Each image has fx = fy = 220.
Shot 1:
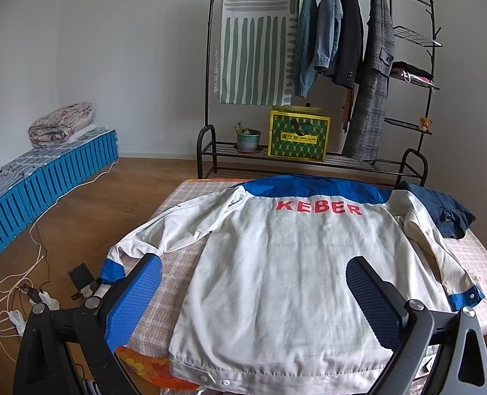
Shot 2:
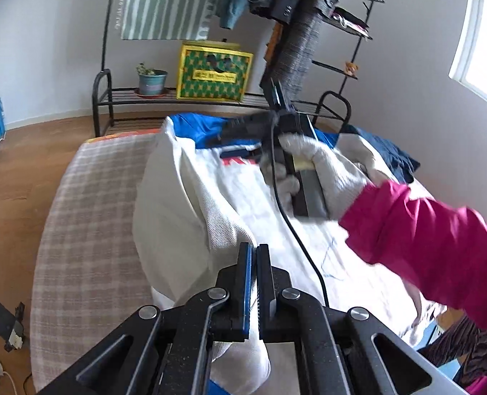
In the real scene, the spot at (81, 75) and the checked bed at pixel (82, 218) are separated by 140.0 cm, point to point.
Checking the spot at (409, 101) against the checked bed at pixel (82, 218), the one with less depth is the checked bed at pixel (82, 218).
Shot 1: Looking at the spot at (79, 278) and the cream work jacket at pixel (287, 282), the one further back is the spot at (79, 278).
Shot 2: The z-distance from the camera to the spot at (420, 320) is 27.5 cm.
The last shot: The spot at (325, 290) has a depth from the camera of 29.6 cm.
